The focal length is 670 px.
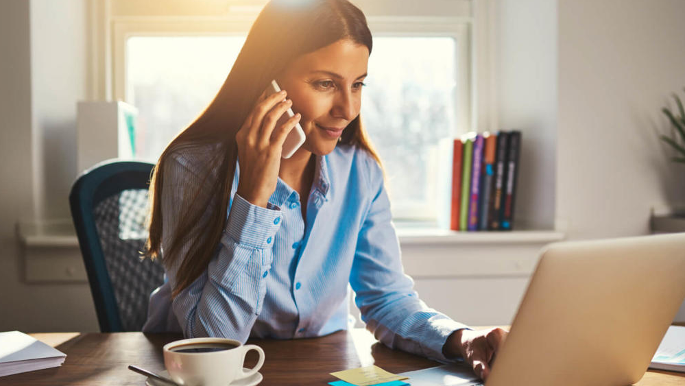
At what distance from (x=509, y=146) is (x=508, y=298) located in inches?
20.7

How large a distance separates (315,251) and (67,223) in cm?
132

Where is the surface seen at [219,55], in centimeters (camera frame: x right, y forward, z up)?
(-46, 250, 51)

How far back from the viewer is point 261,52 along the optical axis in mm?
1261

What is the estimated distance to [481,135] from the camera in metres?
2.29

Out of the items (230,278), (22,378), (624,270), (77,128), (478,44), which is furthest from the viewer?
(478,44)

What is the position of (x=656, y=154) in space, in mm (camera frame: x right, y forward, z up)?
(1080, 2297, 132)

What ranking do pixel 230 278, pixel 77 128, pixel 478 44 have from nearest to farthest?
pixel 230 278 → pixel 77 128 → pixel 478 44

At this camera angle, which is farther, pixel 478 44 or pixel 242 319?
pixel 478 44

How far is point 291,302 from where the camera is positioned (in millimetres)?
1270

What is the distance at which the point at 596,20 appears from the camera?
2.25 metres

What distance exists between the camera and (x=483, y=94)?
2553 millimetres

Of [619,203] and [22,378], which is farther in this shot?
[619,203]

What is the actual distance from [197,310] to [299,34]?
1.73 feet

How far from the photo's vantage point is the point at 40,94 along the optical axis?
2.18 meters

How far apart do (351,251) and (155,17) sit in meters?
1.52

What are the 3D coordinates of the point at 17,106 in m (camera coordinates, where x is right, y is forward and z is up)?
(-1.04, 2.13, 0.28)

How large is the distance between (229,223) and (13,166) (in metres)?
1.33

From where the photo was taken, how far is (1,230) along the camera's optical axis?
215 centimetres

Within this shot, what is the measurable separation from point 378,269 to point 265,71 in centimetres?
45

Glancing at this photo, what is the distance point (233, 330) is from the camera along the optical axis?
1.12 metres

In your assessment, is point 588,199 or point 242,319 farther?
point 588,199

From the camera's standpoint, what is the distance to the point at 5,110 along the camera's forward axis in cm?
213
